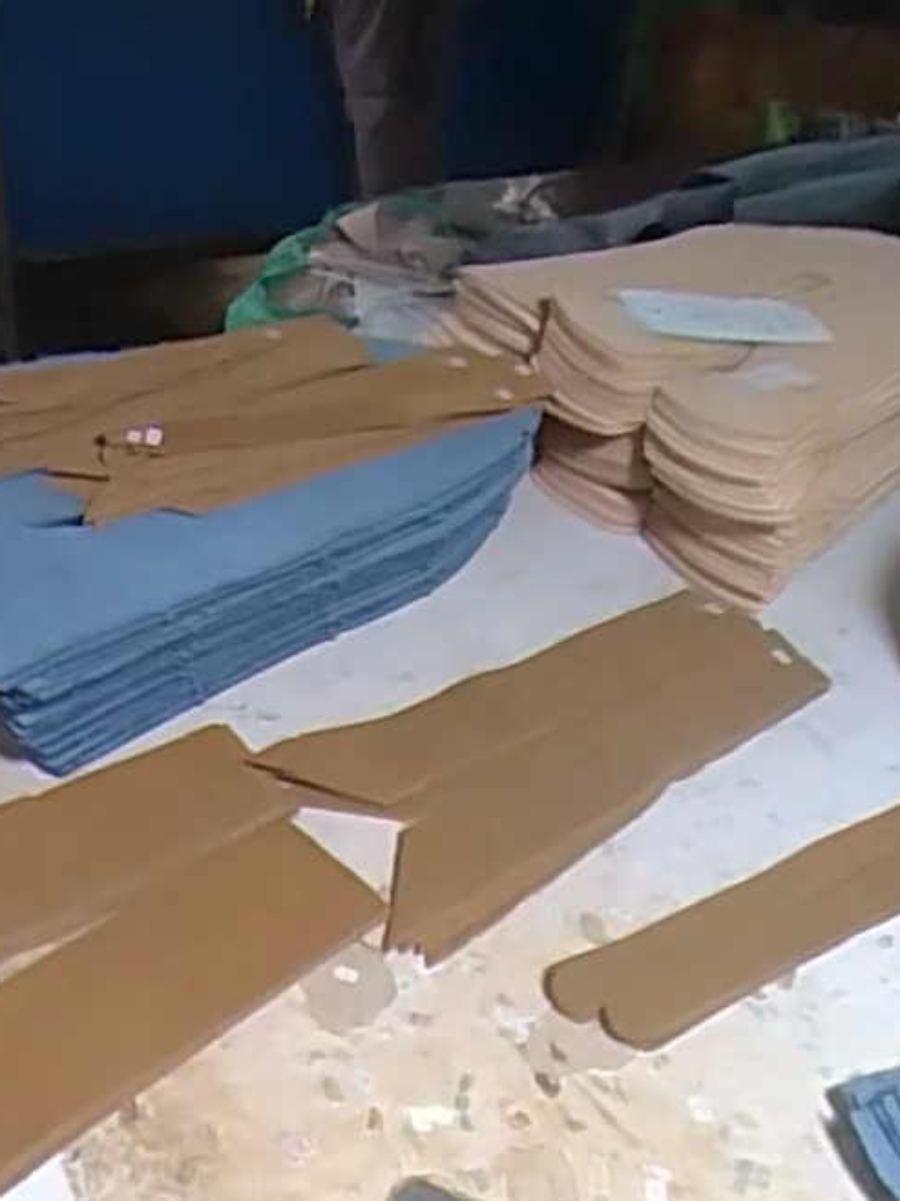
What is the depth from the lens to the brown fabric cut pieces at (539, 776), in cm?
48.5
